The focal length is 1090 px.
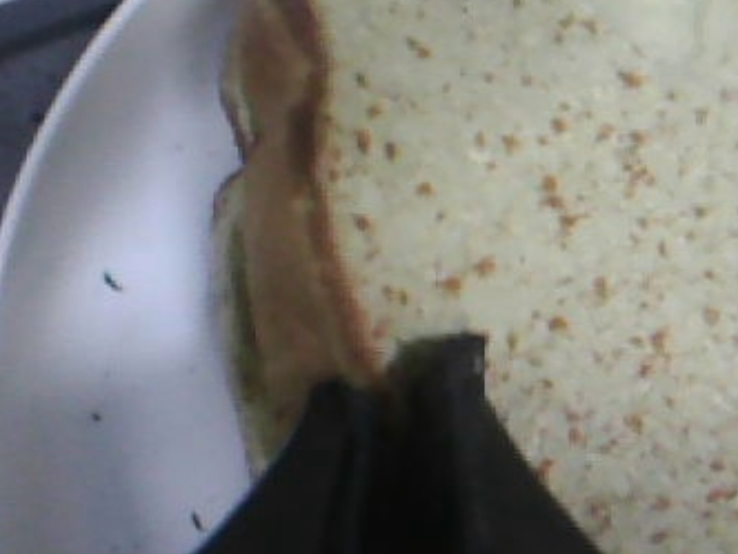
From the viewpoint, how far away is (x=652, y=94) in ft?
0.426

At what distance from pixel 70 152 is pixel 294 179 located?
0.104 ft

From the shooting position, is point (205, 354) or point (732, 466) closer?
point (732, 466)

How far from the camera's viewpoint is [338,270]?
0.410 feet

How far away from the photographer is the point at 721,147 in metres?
0.131

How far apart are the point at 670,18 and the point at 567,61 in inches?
0.59

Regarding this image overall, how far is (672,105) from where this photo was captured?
130 mm

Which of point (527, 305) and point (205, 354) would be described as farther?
point (205, 354)

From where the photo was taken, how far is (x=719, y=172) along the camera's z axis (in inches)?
5.13

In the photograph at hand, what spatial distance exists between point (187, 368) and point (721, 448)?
0.240 feet

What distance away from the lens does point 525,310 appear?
0.130 meters

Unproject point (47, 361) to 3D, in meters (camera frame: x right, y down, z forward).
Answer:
(-0.041, 0.011, 0.144)

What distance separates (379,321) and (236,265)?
31 mm

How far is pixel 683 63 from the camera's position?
0.430ft

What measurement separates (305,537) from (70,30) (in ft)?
0.330

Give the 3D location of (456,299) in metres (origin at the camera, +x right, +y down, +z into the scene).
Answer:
(0.010, 0.003, 0.129)

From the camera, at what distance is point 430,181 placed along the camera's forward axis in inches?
5.06

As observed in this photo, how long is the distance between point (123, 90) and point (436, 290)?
0.164 ft

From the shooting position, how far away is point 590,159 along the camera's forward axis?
12.8cm

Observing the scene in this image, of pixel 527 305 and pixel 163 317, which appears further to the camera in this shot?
pixel 163 317

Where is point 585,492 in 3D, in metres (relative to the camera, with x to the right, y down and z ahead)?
(0.026, 0.026, 0.131)
